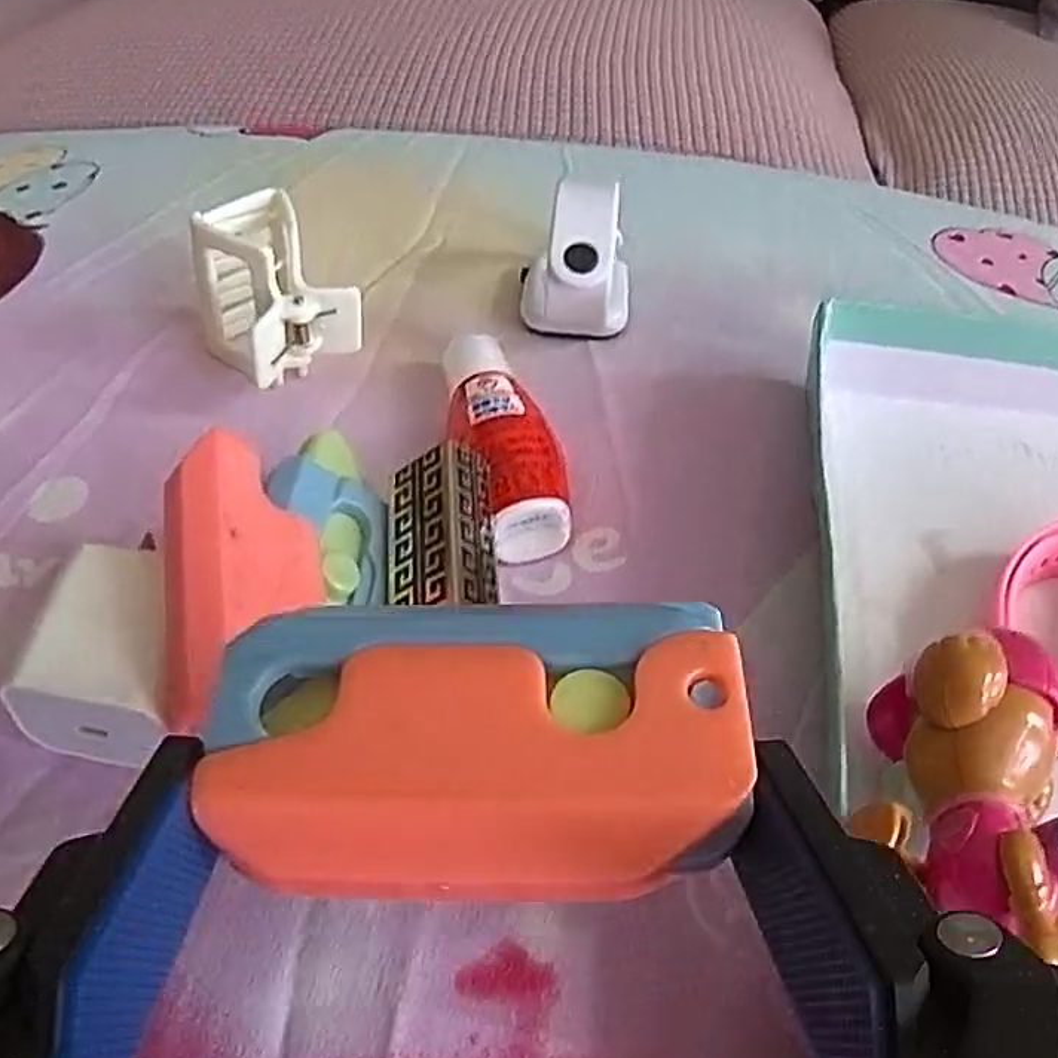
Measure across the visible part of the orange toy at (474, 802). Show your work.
True size ≈ 3.2 cm
Opposite edges: (468, 647), (478, 899)
Size in the image = sqrt((478 - 468)^2 + (899 - 647)^2) = 252 px
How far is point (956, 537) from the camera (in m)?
0.211
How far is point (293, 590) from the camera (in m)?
0.185
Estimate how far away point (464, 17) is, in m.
0.550
